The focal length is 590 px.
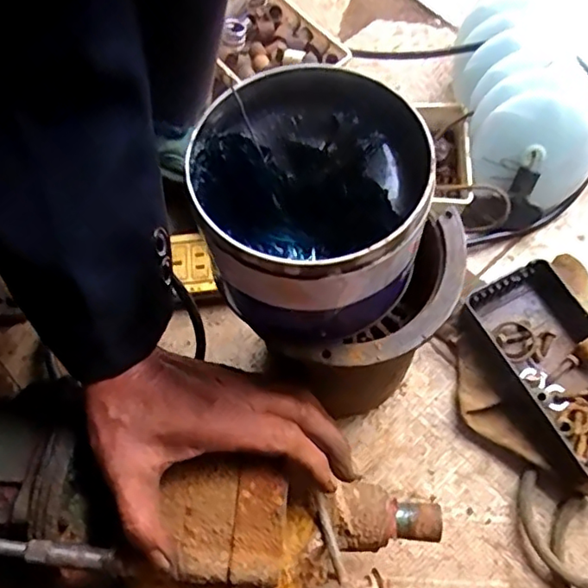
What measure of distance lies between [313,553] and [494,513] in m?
0.19

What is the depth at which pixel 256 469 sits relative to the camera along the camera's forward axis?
0.35 meters

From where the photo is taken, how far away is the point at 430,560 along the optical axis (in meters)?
0.47

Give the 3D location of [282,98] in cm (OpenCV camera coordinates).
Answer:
(-0.6, -10.9, 33.1)

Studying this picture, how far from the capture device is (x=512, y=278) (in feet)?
1.71

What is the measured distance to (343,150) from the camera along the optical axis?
32.6 cm

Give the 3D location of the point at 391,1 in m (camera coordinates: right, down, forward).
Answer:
(0.119, -0.357, 0.725)

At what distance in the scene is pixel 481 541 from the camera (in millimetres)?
471

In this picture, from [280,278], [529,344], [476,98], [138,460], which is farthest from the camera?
[476,98]

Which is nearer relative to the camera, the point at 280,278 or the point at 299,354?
the point at 280,278

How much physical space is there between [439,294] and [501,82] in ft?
0.98

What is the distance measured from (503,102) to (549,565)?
40.3 centimetres

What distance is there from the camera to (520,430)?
1.589 feet

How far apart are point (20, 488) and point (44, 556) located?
0.156 feet

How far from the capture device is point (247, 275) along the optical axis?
0.28 metres

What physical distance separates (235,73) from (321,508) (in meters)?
0.46

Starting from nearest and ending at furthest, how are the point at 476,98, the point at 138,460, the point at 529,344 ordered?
the point at 138,460
the point at 529,344
the point at 476,98

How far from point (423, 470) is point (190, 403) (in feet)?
0.80

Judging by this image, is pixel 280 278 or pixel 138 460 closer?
pixel 280 278

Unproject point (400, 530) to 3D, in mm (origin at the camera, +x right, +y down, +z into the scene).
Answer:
(73, 163, 398)

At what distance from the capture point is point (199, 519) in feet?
1.13

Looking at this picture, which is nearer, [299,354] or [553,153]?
[299,354]

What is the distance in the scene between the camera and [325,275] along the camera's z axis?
0.27 metres
